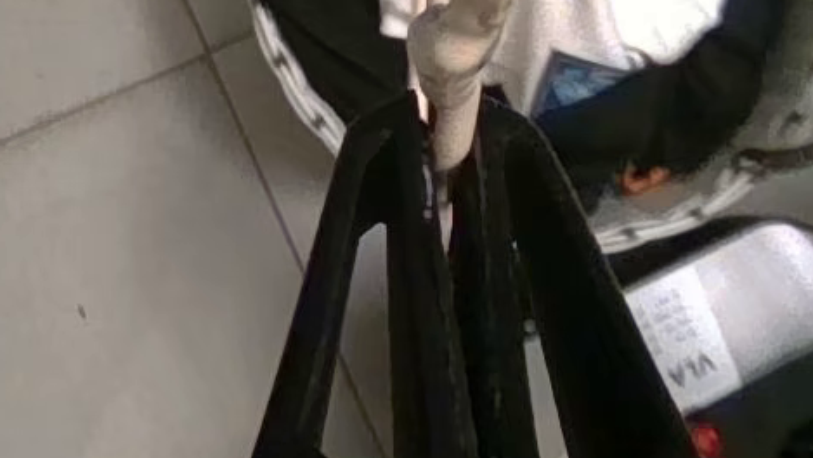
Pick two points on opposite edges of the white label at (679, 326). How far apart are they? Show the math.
Real size ≈ 9.7 cm
Edge pixels: (657, 277), (713, 400)
Size in pixels = √((713 − 657)² + (400 − 277)²) = 135 px
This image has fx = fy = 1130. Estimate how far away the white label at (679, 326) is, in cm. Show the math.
Depth = focal length × real size ÷ size in pixels = 1130 × 9.7 ÷ 135 = 81.2 cm
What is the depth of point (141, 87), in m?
0.983
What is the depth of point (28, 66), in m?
0.972
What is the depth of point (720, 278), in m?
0.786
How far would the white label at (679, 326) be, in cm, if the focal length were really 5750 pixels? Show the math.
Depth = focal length × real size ÷ size in pixels = 5750 × 9.7 ÷ 135 = 413.1 cm
